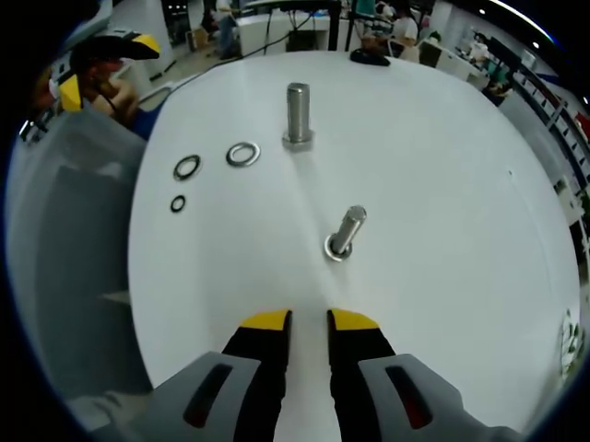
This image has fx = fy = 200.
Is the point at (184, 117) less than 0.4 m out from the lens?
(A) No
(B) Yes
(B)
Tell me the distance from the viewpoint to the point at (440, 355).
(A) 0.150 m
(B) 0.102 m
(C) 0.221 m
(B)
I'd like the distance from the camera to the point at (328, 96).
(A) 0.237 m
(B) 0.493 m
(A)
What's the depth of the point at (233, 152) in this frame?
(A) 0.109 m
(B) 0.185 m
(B)
